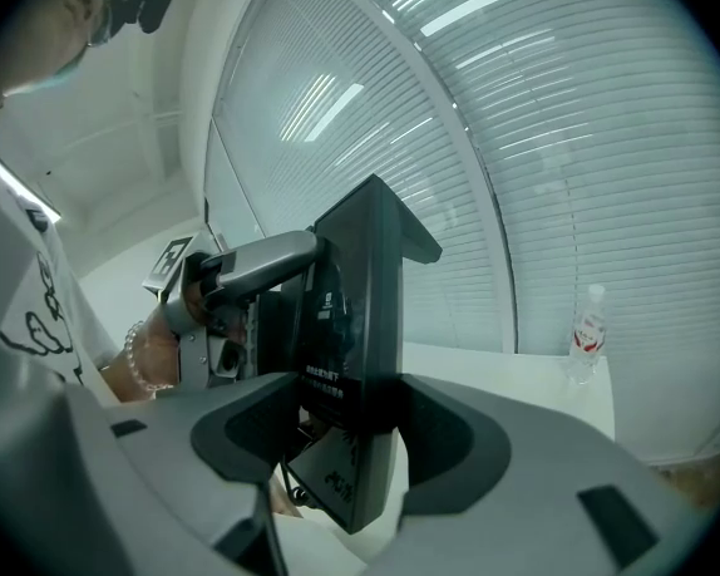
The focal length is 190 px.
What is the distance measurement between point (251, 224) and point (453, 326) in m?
1.335

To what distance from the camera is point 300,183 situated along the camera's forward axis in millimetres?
684

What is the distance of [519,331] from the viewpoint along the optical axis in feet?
1.415

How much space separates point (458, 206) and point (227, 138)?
1.383 meters

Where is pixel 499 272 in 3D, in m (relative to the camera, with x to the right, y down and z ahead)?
(0.316, -0.033, 0.375)

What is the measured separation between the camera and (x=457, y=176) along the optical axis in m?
0.364

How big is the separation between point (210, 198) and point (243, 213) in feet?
3.493

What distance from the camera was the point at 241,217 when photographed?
1.236 metres

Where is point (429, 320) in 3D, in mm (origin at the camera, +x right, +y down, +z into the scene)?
(239, 112, 627)

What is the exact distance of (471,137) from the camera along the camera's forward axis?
28.7 cm

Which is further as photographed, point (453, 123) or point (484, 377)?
point (484, 377)

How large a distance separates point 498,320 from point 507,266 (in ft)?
0.592

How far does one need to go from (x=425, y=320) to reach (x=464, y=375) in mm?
225

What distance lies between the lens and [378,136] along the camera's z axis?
0.417m

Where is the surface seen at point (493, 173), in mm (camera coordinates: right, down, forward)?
(282, -239, 316)

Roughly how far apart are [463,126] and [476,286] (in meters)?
0.381

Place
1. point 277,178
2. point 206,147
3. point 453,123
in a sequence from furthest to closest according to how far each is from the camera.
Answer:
point 206,147, point 277,178, point 453,123

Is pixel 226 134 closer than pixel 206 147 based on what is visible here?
Yes

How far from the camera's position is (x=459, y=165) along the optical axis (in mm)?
347

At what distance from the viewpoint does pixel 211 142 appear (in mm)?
1030

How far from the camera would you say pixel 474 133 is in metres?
0.293

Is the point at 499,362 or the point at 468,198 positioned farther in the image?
the point at 499,362

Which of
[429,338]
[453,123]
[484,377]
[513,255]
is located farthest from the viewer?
[429,338]
